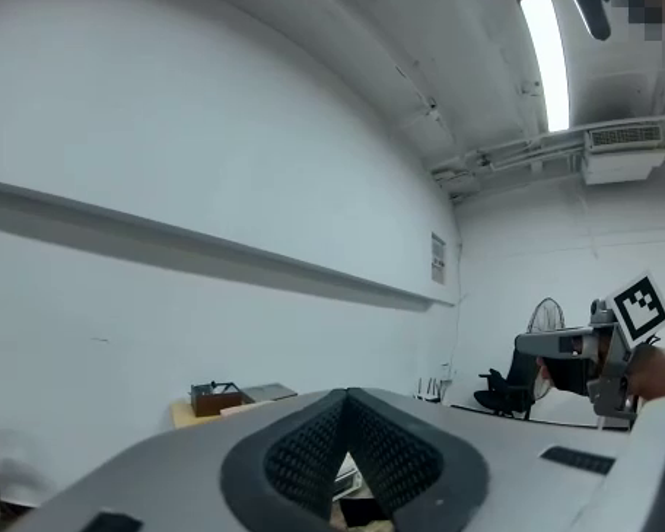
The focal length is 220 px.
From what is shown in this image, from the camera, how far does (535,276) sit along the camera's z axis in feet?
6.85

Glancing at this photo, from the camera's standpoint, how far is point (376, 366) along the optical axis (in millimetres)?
1724

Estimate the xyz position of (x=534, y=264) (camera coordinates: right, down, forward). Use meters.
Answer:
(2.504, -0.059, 2.126)

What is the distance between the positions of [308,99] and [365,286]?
141.5 centimetres

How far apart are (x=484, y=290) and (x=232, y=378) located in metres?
2.98

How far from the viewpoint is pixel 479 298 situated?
2559mm

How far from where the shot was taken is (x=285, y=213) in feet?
3.67

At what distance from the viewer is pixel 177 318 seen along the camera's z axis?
87.1 centimetres

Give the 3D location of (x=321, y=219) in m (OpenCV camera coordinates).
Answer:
(-0.065, -0.274, 1.276)

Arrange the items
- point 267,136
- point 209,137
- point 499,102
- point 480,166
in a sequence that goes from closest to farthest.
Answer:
point 209,137, point 267,136, point 499,102, point 480,166

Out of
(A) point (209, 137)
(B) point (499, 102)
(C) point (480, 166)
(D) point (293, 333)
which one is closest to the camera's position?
(A) point (209, 137)

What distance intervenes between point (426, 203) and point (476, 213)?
1.16 meters

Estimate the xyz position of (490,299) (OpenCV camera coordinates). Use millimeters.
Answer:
(2062, 416, 2444)

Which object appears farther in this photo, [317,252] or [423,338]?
[423,338]

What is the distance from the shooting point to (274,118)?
111.4 cm

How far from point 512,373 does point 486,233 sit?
1866 millimetres

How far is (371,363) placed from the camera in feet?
5.50

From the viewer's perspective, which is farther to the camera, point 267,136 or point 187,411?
point 267,136

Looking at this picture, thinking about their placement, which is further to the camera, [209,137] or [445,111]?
[445,111]

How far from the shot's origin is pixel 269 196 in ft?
3.50

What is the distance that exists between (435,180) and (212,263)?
2710 mm

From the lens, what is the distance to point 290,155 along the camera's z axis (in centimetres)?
117.0

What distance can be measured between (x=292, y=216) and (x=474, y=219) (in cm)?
286.0
